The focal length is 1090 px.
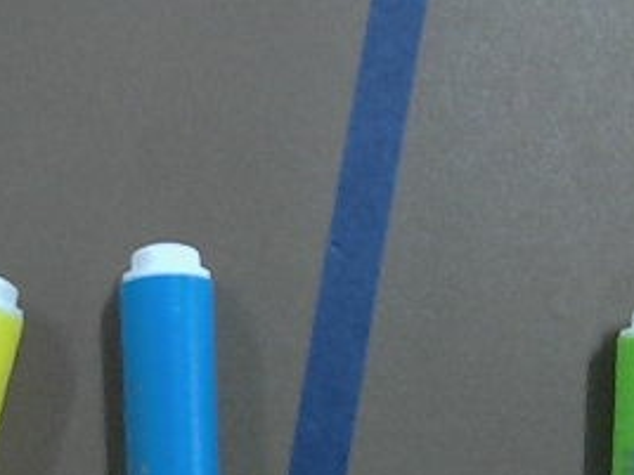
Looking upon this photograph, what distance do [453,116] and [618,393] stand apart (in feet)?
0.185

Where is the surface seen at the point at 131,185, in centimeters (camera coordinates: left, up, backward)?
(3.3, 1.0, -19.6)

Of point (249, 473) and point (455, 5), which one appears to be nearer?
point (249, 473)

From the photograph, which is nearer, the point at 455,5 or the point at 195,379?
the point at 195,379

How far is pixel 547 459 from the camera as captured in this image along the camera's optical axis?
195 mm

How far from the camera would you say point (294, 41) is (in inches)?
8.07

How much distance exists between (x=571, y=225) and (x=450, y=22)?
0.043 m

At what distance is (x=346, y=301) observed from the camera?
0.196m

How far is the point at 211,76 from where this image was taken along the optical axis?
20.2cm

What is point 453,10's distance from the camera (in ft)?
0.688

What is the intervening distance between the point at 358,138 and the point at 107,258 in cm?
5.0

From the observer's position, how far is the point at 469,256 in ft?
0.657

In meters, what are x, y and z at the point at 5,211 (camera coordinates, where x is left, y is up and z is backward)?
(0.056, 0.005, -0.192)

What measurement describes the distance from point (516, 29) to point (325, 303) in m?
0.062

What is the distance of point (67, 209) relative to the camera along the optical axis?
7.61 inches

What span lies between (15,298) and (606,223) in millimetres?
105

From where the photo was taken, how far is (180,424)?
17.5cm

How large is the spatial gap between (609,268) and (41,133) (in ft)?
0.341

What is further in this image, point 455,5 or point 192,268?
point 455,5

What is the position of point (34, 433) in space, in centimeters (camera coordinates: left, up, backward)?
(4.9, -3.4, -18.4)

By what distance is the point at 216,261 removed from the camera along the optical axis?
0.639ft
